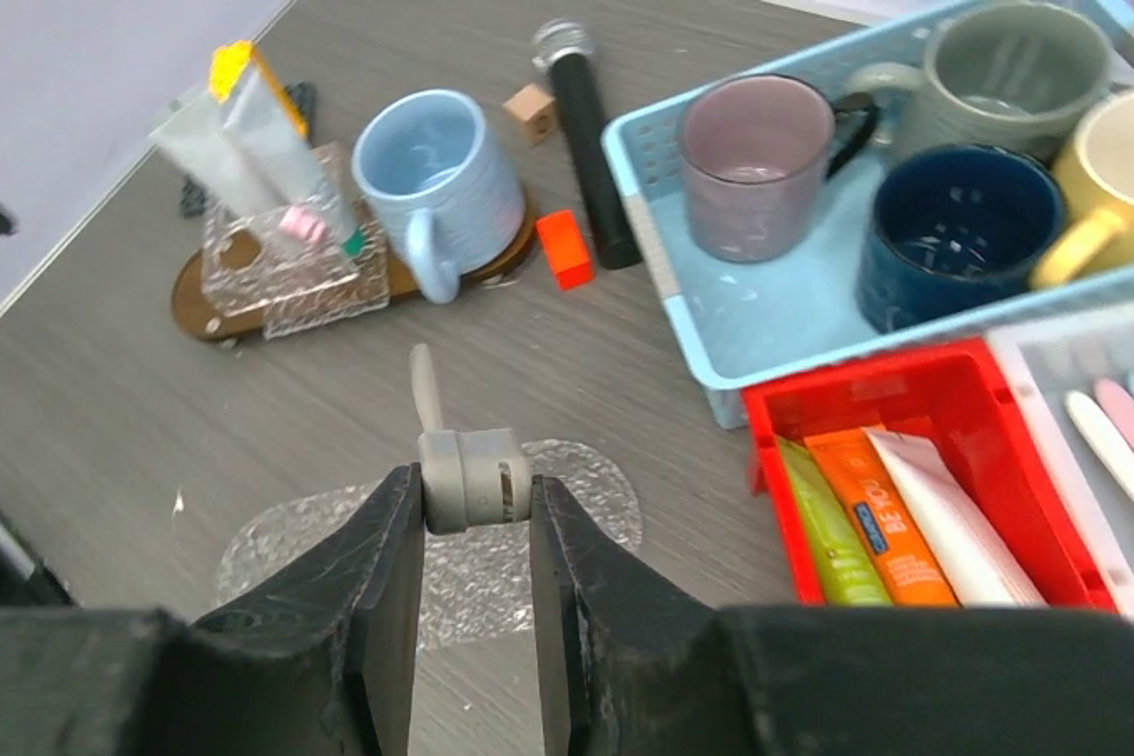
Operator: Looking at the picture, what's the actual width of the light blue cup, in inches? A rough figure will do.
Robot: 4 in.
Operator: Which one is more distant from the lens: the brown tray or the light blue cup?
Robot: The brown tray.
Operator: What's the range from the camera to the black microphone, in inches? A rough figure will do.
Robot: 22 in.
